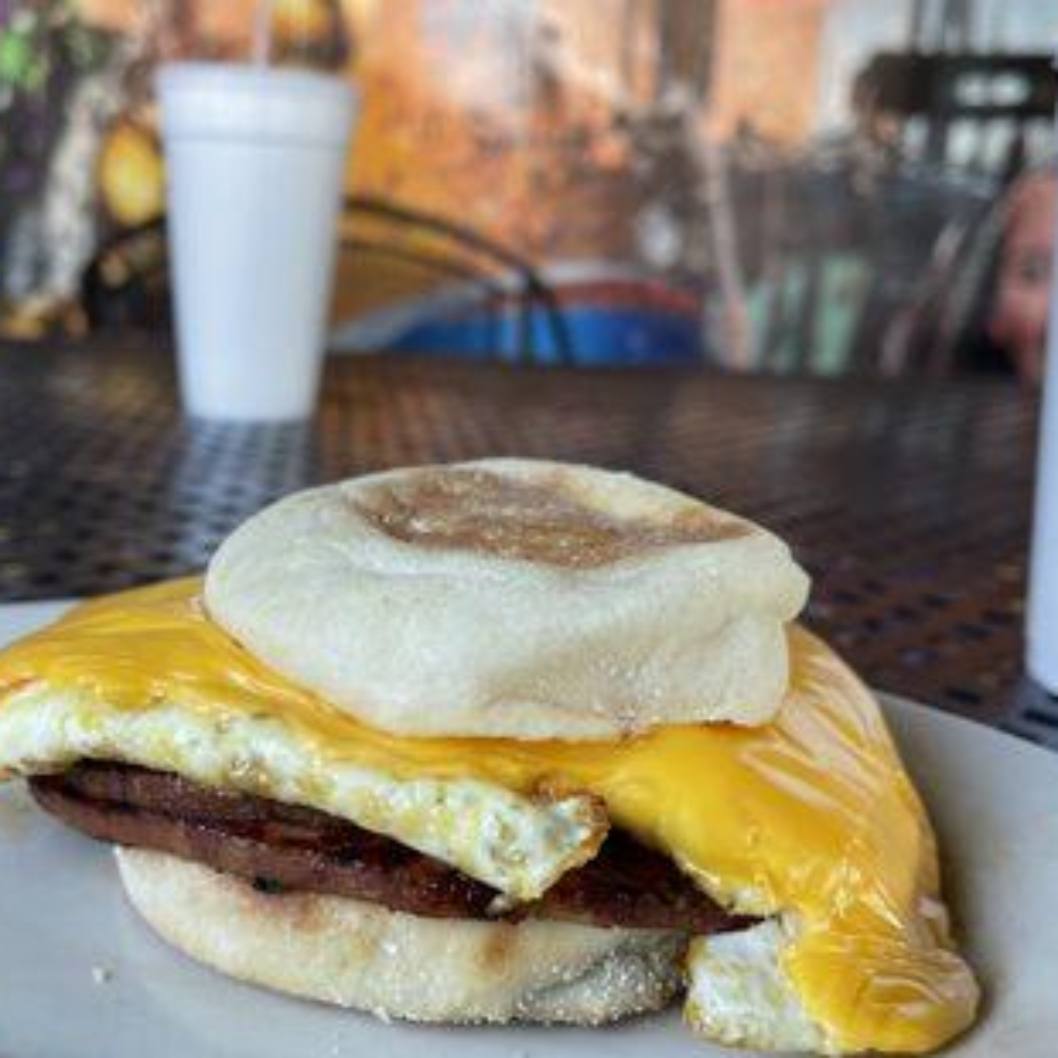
### Sanity check: how long is the toasted english muffin seen at <513, 602> really (cm)?
Estimated 9.5 cm.

### What is the length of the sausage patty at its widest or tallest, whichever is longer (cm)?
I'd say 11.5 cm.

